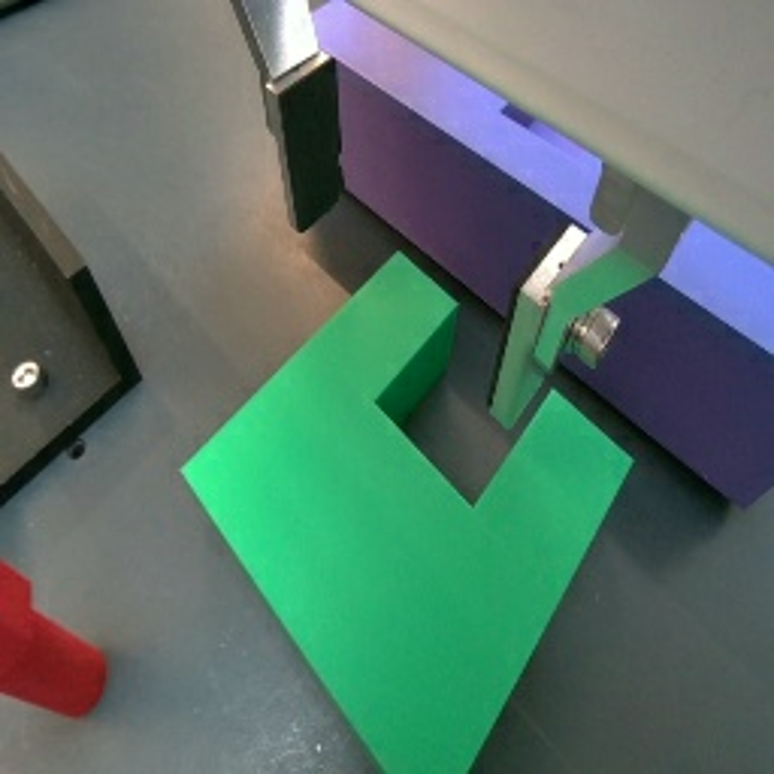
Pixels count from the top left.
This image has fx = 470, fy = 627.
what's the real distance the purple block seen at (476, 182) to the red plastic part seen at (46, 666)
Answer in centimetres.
17.6

